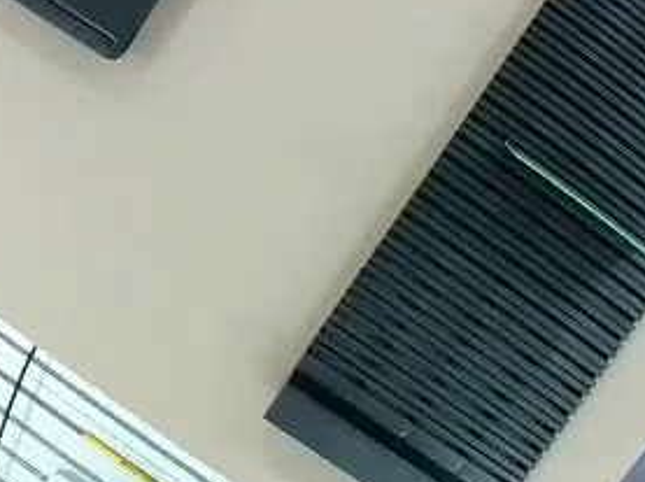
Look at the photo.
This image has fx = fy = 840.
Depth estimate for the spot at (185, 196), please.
Roughly 0.574 metres
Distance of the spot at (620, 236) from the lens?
Roughly 0.544 metres
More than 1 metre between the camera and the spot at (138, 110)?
No
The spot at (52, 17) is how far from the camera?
Roughly 0.562 metres
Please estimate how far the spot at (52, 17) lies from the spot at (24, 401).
Roughly 0.349 metres
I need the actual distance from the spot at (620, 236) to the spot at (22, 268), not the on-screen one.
Roughly 0.422 metres
